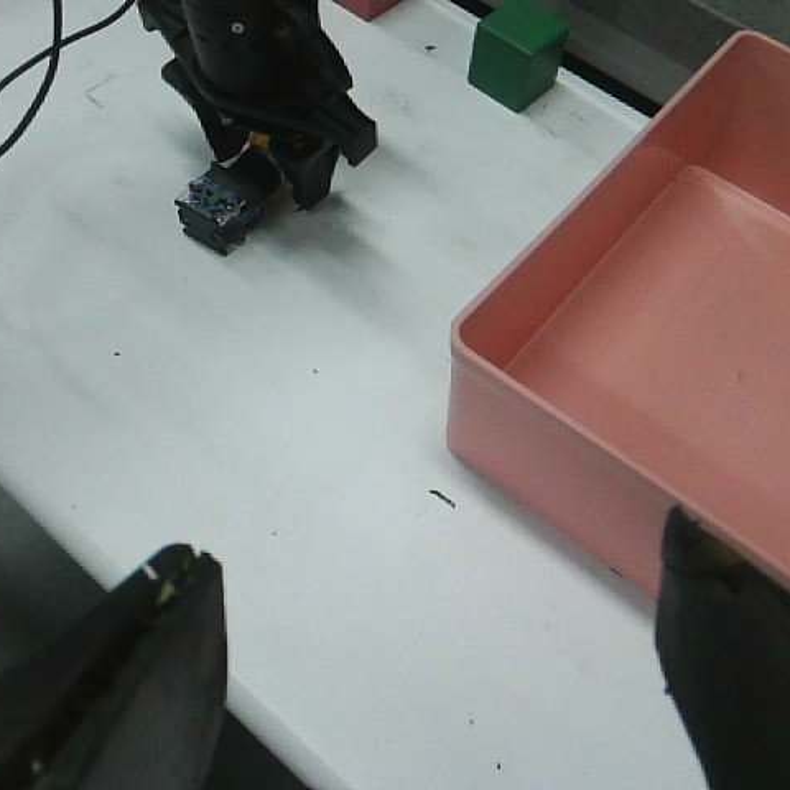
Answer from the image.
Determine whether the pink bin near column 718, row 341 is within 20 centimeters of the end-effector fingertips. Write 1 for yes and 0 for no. 0
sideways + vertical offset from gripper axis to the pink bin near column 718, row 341 right by 17.6 centimeters; down by 8.3 centimeters
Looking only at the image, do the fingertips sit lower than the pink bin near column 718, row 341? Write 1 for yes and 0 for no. 1
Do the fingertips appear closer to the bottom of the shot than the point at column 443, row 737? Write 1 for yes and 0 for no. 0
